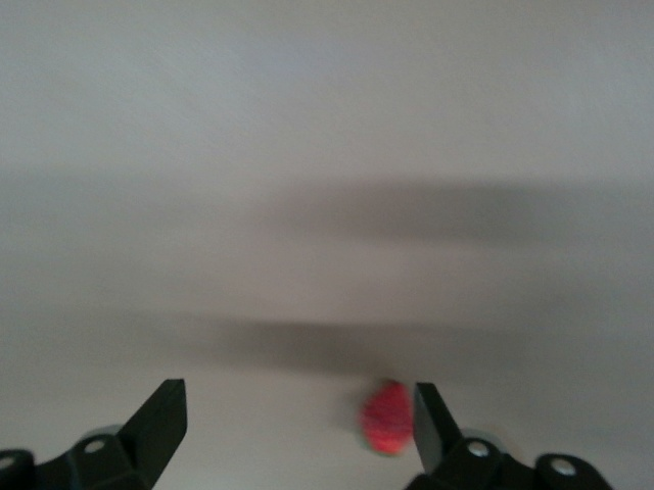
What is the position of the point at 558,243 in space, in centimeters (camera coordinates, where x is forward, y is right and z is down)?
(20.8, 12.1, -0.2)

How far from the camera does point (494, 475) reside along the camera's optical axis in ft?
0.312

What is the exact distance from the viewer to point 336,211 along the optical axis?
0.213 meters

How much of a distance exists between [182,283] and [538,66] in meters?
0.219

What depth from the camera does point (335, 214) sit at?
0.699 ft

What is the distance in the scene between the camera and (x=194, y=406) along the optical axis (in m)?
0.251

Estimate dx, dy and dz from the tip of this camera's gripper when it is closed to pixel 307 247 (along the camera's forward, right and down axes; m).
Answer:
(0.055, -0.002, -0.059)

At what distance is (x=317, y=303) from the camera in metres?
0.227

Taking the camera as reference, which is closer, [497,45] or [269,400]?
[497,45]

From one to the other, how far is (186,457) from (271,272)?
0.146 m

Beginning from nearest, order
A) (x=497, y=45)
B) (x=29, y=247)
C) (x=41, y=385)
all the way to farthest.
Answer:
1. (x=497, y=45)
2. (x=29, y=247)
3. (x=41, y=385)

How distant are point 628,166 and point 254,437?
263 millimetres

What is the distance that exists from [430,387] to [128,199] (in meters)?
0.184

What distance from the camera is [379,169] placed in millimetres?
205

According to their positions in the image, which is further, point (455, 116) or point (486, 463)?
point (455, 116)

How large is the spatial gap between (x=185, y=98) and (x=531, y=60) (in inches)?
6.78

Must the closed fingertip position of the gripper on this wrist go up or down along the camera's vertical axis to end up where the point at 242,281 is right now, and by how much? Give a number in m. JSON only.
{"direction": "up", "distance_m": 0.040}

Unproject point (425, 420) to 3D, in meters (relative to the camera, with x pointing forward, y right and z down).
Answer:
(0.128, 0.031, 0.057)

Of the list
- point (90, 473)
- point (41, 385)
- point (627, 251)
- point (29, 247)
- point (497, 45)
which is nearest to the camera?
point (90, 473)

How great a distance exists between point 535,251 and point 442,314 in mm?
60

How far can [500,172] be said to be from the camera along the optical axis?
201 millimetres

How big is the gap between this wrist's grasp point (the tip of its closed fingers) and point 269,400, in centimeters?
9.3

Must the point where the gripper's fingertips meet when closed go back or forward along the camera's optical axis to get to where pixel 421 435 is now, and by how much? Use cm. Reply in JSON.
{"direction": "back", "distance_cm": 2.9}

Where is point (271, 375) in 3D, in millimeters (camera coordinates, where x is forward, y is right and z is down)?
(241, -36, 79)

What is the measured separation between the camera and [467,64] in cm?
19.0

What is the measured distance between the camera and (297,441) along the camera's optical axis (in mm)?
252

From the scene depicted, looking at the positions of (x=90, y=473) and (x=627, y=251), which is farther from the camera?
(x=627, y=251)
